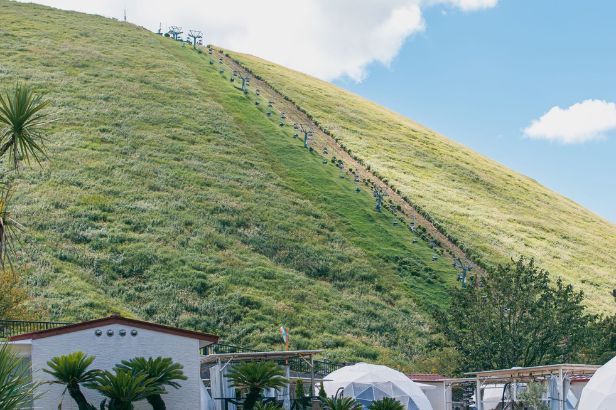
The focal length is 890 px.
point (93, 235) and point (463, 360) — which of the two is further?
point (93, 235)

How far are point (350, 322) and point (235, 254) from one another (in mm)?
10194

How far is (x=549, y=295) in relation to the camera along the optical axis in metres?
45.9

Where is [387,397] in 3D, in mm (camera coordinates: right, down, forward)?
(3223, 7805, 35530)

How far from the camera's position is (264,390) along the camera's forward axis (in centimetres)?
3643

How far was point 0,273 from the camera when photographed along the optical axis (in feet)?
149

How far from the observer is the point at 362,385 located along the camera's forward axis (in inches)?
1479

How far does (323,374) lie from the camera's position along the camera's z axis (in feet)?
124

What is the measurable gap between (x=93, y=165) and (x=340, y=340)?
27852mm

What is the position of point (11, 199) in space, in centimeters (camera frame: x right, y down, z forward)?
(-1989, -33, 6199)

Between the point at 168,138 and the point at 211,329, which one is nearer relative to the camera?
the point at 211,329

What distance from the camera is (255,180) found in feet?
250

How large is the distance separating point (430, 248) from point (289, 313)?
2410 centimetres

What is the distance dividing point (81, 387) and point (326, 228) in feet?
142

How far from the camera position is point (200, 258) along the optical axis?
59.2m

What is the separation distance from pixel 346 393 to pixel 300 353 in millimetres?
6557

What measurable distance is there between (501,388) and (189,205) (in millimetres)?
32444

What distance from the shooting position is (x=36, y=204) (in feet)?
206

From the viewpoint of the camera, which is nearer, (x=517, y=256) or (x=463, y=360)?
(x=463, y=360)

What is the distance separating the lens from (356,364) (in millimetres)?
39155

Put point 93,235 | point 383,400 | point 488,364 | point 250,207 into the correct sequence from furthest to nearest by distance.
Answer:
point 250,207 → point 93,235 → point 488,364 → point 383,400

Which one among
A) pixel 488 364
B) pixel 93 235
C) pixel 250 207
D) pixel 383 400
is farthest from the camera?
pixel 250 207

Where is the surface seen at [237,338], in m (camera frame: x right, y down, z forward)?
(-3.87, 7.43, 49.72)
